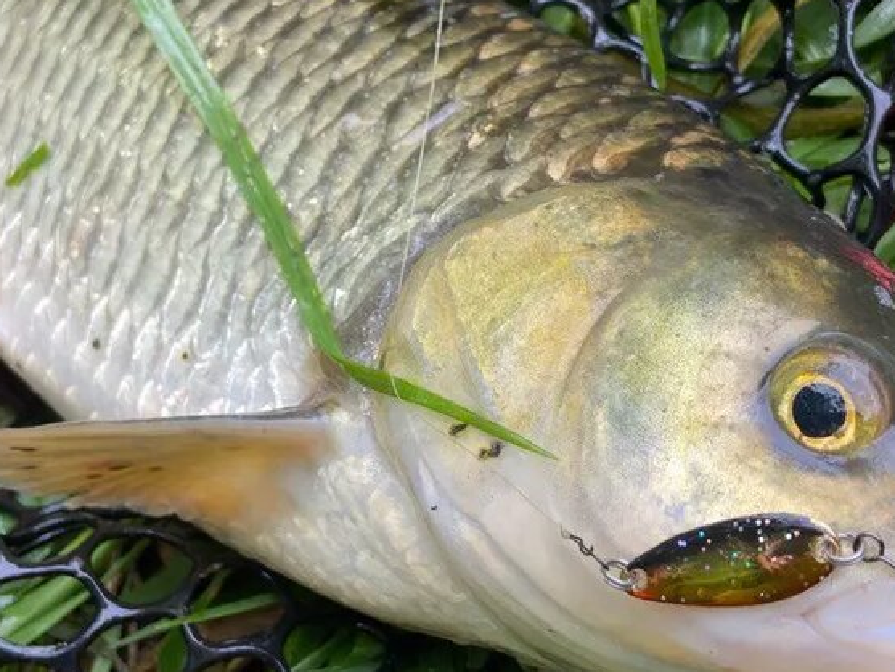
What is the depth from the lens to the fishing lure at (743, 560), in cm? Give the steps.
Opposite edges: (601, 574), (885, 548)
Actual span across the view ≈ 3.7 cm
Apparent span = √((885 − 601)² + (574 − 548)²) = 285 px
Focal length ≈ 1740 px
Depth = focal length × actual span / apparent span = 1740 × 3.7 / 285 = 22.6 cm
